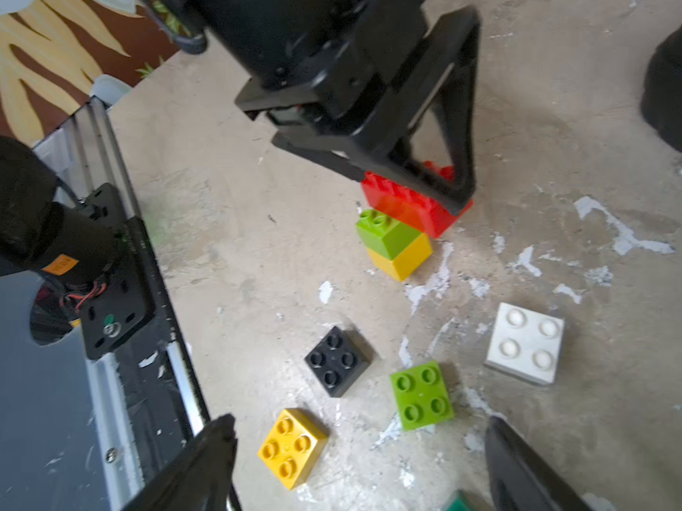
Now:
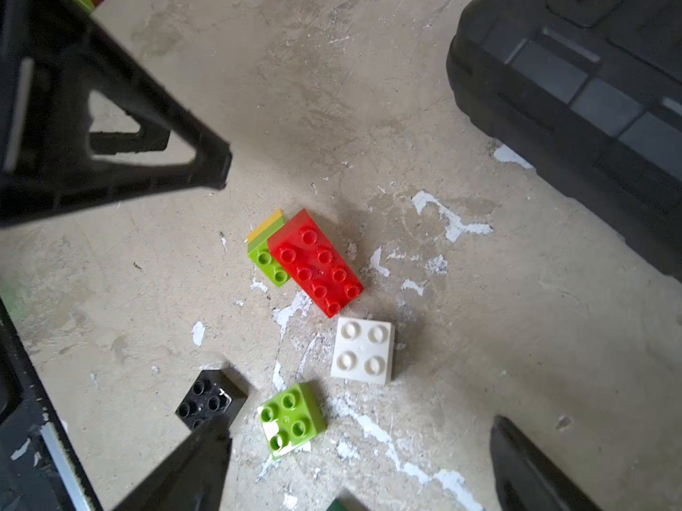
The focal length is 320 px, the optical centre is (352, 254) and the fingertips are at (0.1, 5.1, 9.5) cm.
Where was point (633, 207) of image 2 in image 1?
out of view
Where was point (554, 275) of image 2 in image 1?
out of view
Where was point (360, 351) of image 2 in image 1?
[524, 341]
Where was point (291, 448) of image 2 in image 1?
[419, 424]
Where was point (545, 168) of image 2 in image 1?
out of view
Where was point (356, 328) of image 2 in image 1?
[523, 317]
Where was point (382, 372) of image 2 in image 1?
[551, 369]
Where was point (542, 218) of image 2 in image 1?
out of view
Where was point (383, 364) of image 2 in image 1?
[552, 361]
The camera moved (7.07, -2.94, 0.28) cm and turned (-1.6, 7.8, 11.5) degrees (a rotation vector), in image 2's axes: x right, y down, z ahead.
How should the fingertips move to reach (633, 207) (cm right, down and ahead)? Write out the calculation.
Same point in image 1: out of view, so can't triangulate
Depth by eye: about 16.5 cm
Right of the camera: about 14.5 cm
Down from the camera: about -2.2 cm
From the fingertips = (right, down, depth) - fingertips = (14.5, -2.2, 16.5) - (0.1, 5.1, 9.5) = (14.4, -7.3, 7.0) cm
If I closed now, would that point be between the fingertips? no
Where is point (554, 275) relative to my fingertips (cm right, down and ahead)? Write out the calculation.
Same point in image 1: out of view, so can't triangulate
Depth by eye: about 20.6 cm
Right of the camera = (x - centre x) * depth / focal length = (554 - 352) * 20.6 / 320 = 13.0 cm
Down from the camera = (y - centre y) * depth / focal length = (275 - 254) * 20.6 / 320 = 1.4 cm
From the fingertips = (right, down, depth) - fingertips = (13.0, 1.4, 20.6) - (0.1, 5.1, 9.5) = (12.9, -3.7, 11.1) cm
If I closed now, would that point be between the fingertips? no
